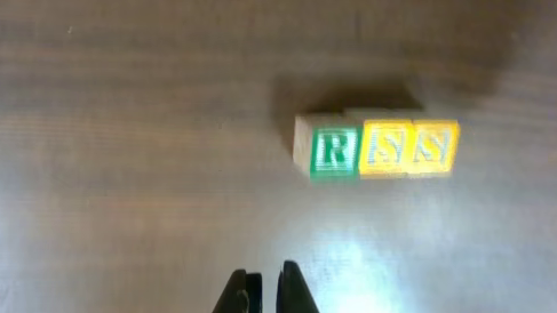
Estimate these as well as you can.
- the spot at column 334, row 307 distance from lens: 290 mm
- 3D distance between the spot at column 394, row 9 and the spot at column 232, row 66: 101 mm
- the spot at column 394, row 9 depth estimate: 223 mm
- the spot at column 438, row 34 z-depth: 235 mm
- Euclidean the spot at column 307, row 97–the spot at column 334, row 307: 168 mm
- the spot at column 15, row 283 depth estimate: 220 mm
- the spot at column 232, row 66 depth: 210 mm
